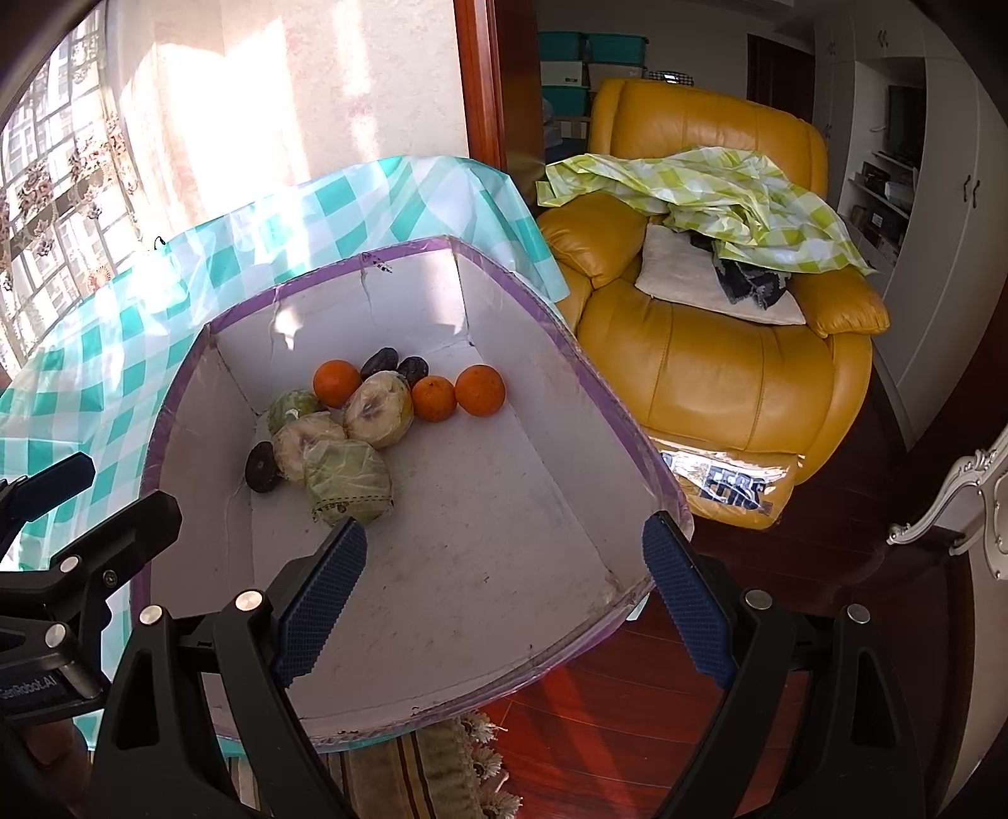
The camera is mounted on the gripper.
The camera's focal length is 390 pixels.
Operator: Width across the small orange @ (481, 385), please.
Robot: About 39 mm.
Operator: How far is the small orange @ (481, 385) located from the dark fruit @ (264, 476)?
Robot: About 190 mm.
